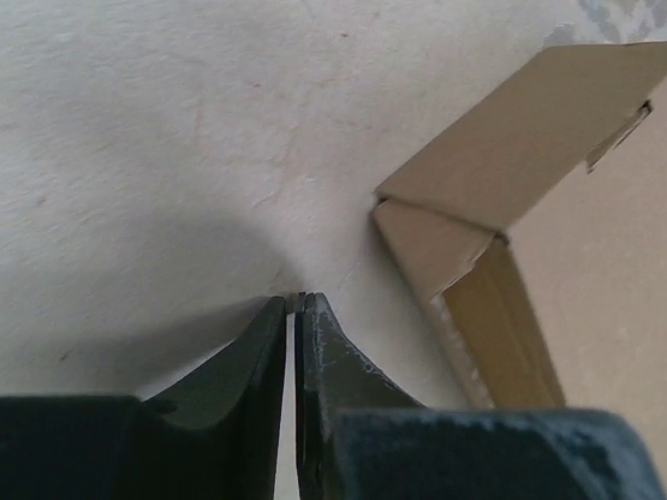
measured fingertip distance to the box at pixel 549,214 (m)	0.07
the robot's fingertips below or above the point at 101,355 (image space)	above
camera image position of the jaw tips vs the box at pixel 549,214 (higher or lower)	lower
